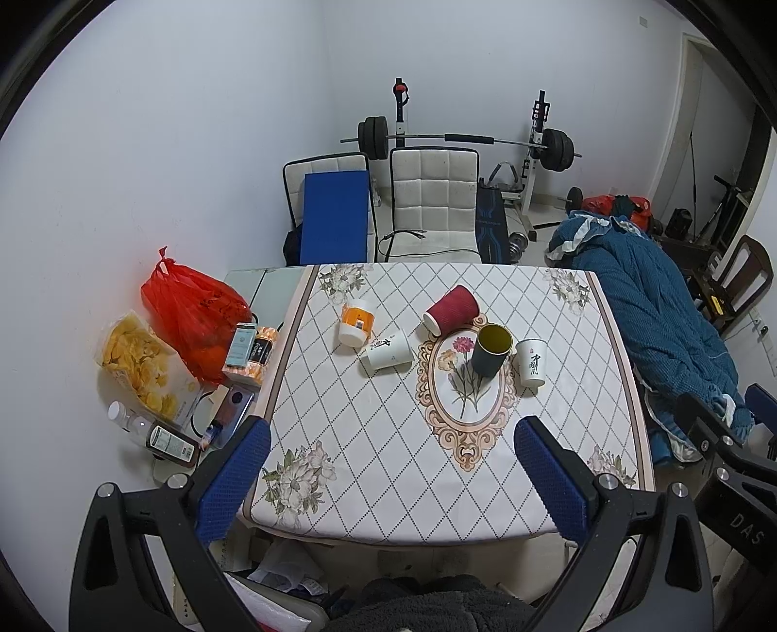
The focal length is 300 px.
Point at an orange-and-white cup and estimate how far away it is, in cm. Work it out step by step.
Pixel: (357, 319)
Endpoints: (350, 346), (362, 300)
Size in the image = √((362 - 350)² + (346 - 300)²) = 48 px
Real size ≈ 10.4 cm
Depth = focal length · real size / size in the image = 300 · 10.4 / 48 = 65.0 cm
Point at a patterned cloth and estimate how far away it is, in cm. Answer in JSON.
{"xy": [630, 271], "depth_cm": 127.0}
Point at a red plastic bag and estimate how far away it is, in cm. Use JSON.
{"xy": [195, 310], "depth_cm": 57.1}
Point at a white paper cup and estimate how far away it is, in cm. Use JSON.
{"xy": [532, 349], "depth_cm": 56.4}
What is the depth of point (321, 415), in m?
0.583
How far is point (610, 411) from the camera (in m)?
0.521
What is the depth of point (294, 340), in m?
0.699
